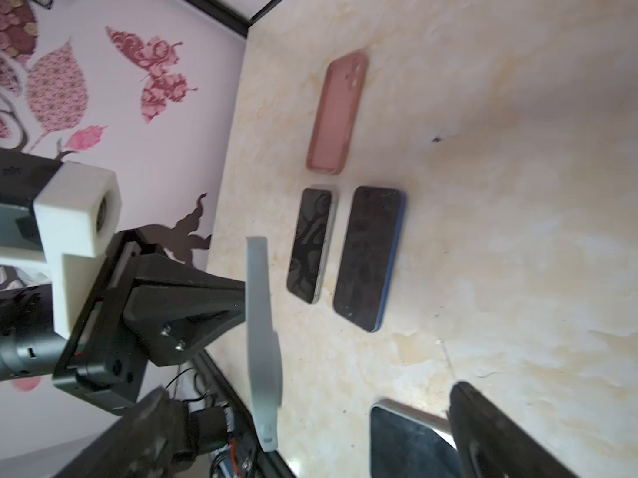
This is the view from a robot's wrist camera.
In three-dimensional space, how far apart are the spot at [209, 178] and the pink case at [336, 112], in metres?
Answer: It comes to 0.459 m.
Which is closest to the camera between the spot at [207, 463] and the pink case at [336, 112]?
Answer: Pretty sure it's the pink case at [336, 112].
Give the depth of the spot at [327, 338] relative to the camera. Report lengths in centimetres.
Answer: It's about 37.2 cm away.
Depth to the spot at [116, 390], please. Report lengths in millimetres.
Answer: Maybe 157 mm.
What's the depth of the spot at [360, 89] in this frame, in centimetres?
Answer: The spot at [360, 89] sits about 37.5 cm away.
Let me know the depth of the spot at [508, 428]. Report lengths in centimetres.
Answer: Maybe 7.4 cm.
